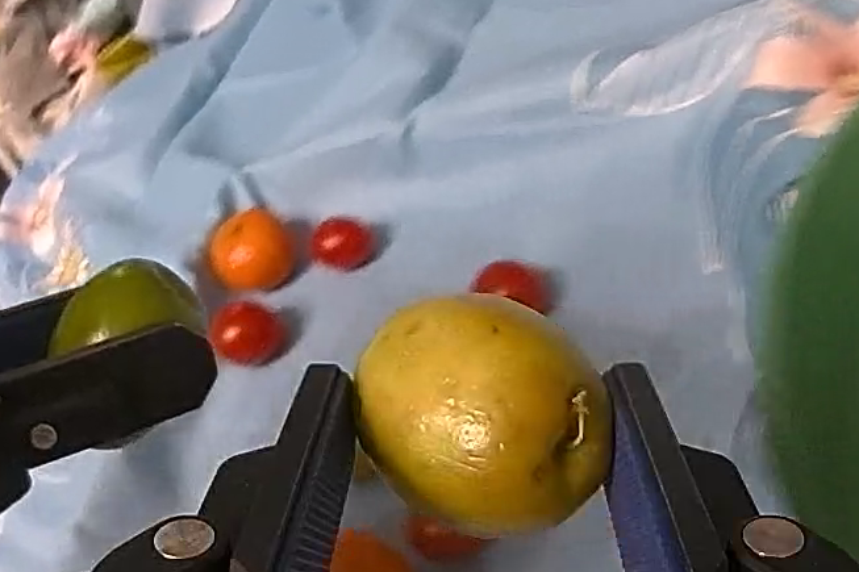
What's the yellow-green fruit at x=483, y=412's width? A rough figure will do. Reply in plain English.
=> Close to 0.03 metres.
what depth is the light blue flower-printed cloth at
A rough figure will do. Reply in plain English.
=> It's 0.46 metres away.
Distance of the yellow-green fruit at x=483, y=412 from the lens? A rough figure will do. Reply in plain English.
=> 0.10 metres, roughly.
